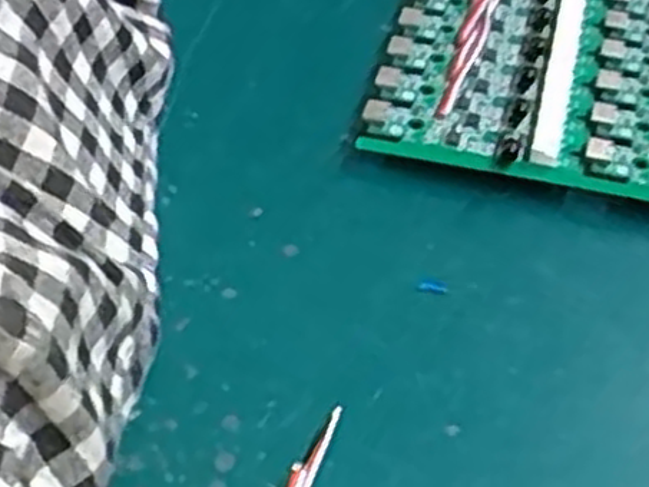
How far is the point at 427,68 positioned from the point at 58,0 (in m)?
0.122

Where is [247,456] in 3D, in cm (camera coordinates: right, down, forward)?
(-1.7, 4.8, 22.0)

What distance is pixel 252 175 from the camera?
0.921 ft

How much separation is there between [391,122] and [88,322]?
0.128 meters

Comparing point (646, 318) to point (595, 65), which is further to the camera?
point (595, 65)

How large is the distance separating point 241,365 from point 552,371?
0.245 ft

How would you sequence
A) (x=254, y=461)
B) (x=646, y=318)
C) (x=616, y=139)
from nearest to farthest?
(x=254, y=461), (x=646, y=318), (x=616, y=139)

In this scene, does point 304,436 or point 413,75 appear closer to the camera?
point 304,436

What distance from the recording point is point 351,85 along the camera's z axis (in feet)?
0.998

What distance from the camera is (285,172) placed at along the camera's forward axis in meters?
0.283

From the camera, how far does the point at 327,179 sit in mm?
280

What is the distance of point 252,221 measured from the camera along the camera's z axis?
0.881 feet

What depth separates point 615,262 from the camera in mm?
259

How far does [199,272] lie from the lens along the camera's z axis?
0.256 meters

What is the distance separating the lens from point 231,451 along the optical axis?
22.1 centimetres

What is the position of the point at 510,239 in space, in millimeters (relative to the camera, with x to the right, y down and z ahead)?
(50, -1, 264)

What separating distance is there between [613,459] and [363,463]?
2.20 inches

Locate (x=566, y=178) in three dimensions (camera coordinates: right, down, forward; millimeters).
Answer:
(66, -18, 269)

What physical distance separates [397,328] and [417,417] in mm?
26

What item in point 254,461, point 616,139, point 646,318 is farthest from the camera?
point 616,139

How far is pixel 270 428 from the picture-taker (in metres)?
0.225

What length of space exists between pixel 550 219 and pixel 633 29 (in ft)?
0.266
